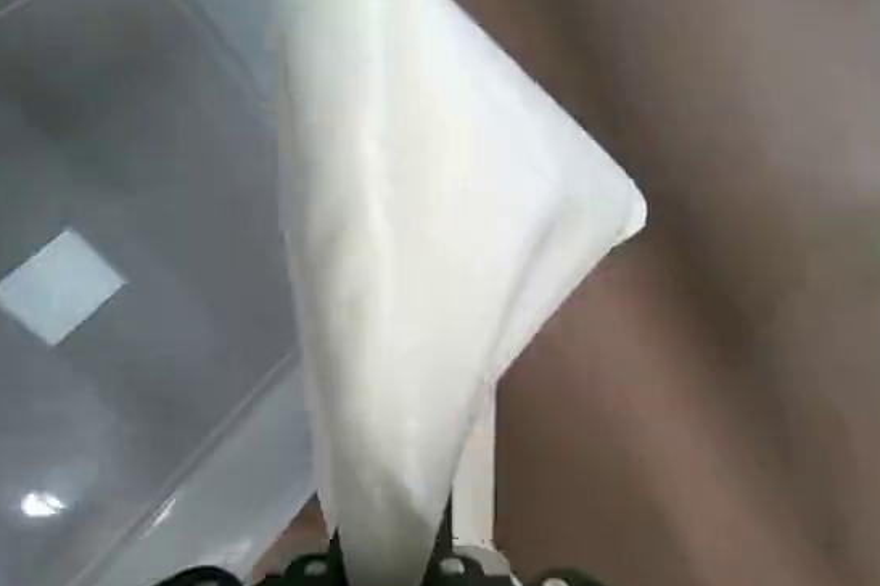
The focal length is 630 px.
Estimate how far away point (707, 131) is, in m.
0.55
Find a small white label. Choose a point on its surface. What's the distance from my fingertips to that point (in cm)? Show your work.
Where the fingertips would meet: pixel (402, 519), depth ≈ 15.6 cm
Small white label: pixel (58, 285), depth ≈ 29.5 cm
Forward = object depth − fingertip depth = 29.5 − 15.6 = 13.9 cm
Right of the fingertips ≈ -17.1 cm
Down from the fingertips ≈ -6.5 cm
Straight-line distance = √(forward² + right² + down²) = √(13.9² + (-17.1)² + (-6.5)²) = 23.0 cm
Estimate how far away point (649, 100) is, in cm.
51.1
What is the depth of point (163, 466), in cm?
32.3
